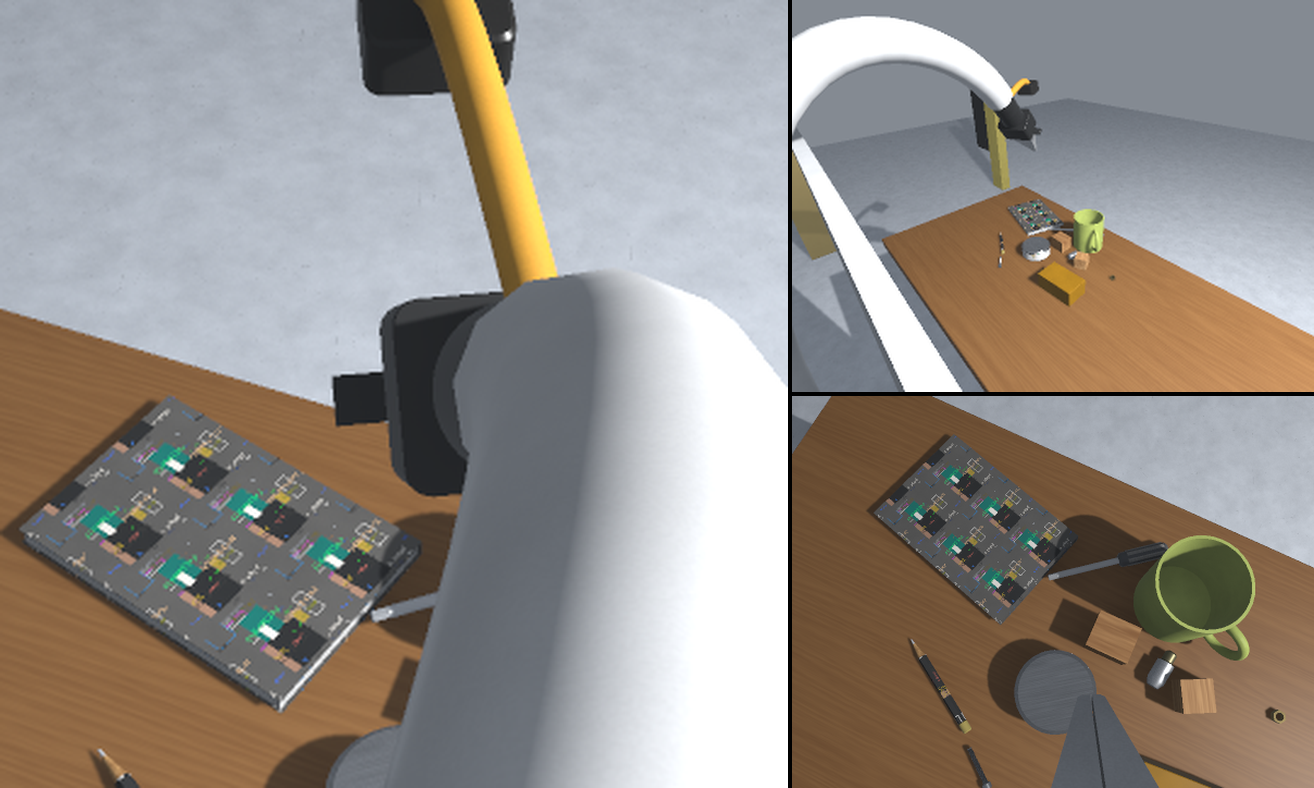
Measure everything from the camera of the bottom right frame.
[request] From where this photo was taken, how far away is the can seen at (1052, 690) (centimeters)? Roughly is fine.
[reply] Maybe 42 cm.
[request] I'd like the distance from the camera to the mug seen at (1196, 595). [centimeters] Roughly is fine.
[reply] Its depth is about 48 cm.
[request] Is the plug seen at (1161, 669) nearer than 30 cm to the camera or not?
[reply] No.
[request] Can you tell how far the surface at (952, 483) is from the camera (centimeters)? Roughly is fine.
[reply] 49 cm, roughly.
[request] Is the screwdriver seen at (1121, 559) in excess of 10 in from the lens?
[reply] Yes.
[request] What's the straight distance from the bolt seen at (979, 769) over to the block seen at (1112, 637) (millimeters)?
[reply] Roughly 196 mm in a straight line.
